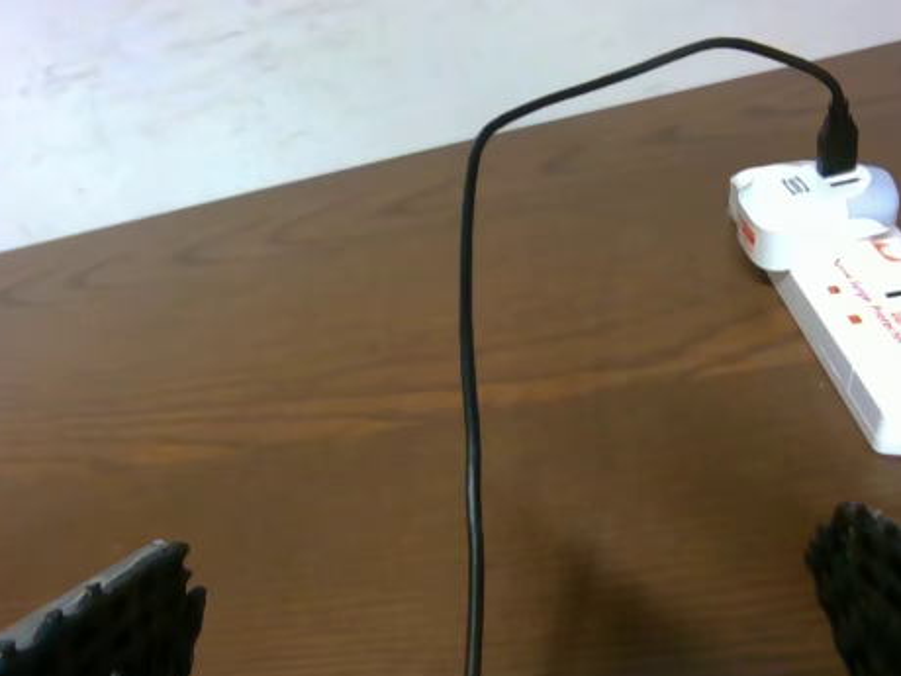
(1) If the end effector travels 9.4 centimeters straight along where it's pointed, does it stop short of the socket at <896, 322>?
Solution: Yes
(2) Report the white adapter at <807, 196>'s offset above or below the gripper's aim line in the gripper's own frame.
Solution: Up: 1.2 centimeters
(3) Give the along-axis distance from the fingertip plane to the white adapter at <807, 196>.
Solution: ~23.4 centimeters
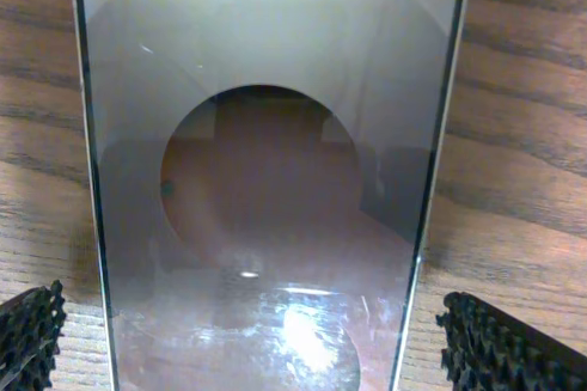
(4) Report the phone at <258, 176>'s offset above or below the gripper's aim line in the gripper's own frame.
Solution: Up: 3.1 centimeters
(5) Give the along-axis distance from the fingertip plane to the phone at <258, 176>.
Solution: ~1.3 centimeters
